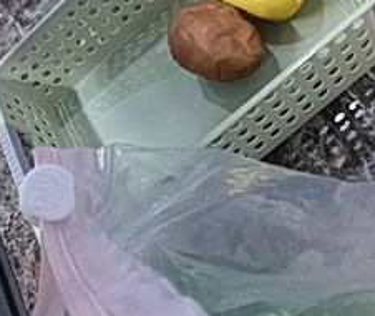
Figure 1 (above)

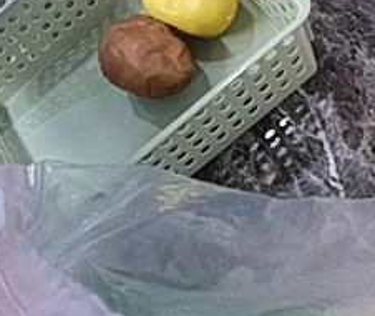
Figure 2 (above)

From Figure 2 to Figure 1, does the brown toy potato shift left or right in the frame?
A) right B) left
A)

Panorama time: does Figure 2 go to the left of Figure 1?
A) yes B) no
B)

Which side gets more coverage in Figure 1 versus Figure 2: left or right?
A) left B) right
A)

